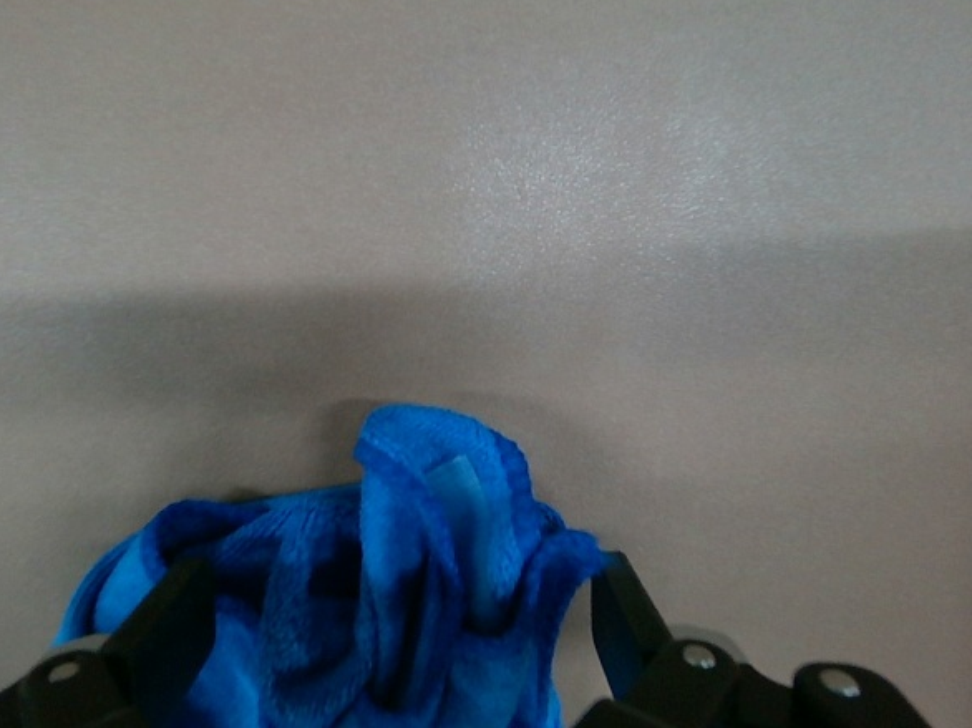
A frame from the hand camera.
The lateral correction needed for the blue trash at (x=352, y=604) is to the left.
